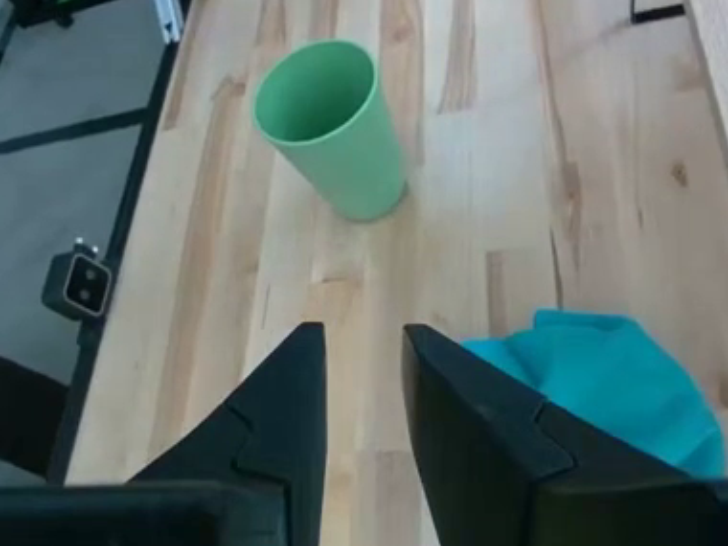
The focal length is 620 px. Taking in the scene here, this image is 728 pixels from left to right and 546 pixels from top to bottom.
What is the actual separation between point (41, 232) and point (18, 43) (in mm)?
1087

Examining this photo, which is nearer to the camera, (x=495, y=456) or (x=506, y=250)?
(x=495, y=456)

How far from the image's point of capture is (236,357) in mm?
464

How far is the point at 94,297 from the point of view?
1.666ft

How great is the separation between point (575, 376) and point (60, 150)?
2.07m

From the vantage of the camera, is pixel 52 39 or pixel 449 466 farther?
pixel 52 39

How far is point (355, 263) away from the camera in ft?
1.54

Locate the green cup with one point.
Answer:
(332, 129)

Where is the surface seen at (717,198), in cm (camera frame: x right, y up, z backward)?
(22.2, 4.8, -40.6)

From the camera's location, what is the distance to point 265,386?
7.9 cm

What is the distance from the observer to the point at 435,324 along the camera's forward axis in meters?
0.43

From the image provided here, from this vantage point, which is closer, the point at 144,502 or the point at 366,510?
the point at 144,502

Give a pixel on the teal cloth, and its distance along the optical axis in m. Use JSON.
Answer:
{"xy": [610, 387], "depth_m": 0.332}

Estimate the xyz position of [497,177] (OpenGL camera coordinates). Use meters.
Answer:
(0.097, 0.071, -0.463)

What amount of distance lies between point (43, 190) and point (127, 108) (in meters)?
0.38

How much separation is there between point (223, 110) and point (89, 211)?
4.645 ft

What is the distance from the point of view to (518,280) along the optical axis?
1.387 feet

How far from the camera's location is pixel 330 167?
0.40 meters

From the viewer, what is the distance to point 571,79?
0.48 metres
